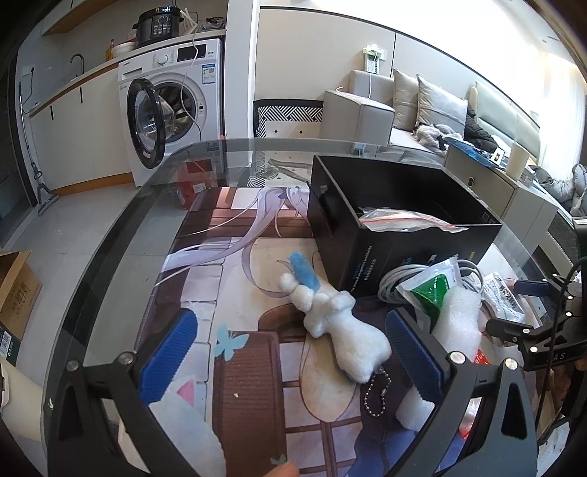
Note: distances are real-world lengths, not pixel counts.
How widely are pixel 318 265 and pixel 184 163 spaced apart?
342 millimetres

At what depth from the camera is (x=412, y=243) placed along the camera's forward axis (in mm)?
142

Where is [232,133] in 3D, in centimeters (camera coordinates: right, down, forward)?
(-33.0, -60.5, 109.7)

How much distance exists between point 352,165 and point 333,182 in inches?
2.85

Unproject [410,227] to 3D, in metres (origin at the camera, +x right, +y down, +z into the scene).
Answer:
(0.067, -0.009, 0.115)

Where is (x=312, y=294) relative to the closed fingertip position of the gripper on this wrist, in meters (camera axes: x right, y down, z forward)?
(0.013, -0.003, 0.010)

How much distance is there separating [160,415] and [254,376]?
0.237 feet

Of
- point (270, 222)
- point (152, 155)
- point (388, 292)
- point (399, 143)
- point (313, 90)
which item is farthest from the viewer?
point (313, 90)

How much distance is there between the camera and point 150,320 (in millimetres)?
145

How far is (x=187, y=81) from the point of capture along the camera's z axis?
0.820 m

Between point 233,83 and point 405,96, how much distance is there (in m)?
1.138

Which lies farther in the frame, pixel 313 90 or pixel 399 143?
pixel 313 90

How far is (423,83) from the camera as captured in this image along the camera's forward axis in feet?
3.359

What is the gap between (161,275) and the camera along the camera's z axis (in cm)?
18.0

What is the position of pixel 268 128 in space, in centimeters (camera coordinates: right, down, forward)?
(-18.6, -87.9, 155.4)

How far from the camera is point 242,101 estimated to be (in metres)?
0.987

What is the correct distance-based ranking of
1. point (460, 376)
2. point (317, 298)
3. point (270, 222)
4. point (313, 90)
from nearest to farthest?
point (460, 376) < point (317, 298) < point (270, 222) < point (313, 90)

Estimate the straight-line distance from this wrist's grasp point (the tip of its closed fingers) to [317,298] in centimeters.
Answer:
1.8

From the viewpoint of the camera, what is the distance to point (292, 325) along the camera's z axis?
0.515ft

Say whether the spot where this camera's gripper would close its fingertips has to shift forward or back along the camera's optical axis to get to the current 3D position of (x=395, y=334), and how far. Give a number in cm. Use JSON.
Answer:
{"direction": "back", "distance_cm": 3.7}

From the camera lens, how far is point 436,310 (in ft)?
0.426

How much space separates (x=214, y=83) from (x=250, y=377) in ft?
3.965

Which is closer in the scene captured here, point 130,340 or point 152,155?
point 130,340

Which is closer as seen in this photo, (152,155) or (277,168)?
(277,168)

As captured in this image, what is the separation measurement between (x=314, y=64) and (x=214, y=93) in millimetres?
850

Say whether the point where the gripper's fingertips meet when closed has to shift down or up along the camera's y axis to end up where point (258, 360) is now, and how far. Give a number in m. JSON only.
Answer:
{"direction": "down", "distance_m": 0.043}

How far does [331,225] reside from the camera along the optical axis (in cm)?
17.4
